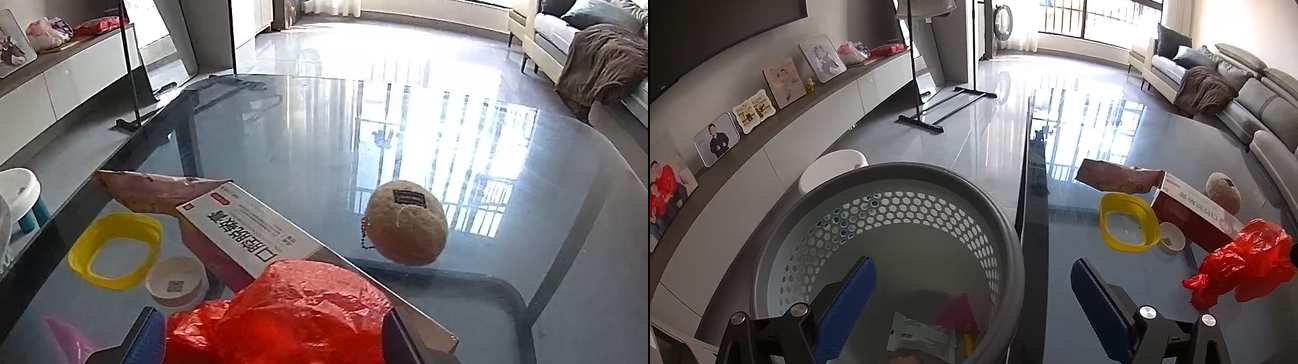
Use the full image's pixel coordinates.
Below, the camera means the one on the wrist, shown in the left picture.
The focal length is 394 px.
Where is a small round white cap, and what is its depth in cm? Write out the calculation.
Position in the image: (175, 284)
Endpoints: (149, 294), (203, 268)
Apparent size = √((203 − 149)² + (294 − 268)²) = 60 px
Real size ≈ 4.4 cm
Distance = focal length × real size ÷ apparent size = 394 × 4.4 ÷ 60 = 28.9 cm
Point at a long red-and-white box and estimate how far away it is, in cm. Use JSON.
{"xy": [259, 236], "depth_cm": 26.3}
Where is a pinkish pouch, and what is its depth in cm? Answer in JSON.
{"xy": [150, 192], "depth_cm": 32.9}
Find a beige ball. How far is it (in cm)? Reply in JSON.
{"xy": [405, 230], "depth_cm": 26.3}
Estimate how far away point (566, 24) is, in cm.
130.3
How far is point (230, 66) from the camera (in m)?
1.96
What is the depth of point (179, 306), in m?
0.26
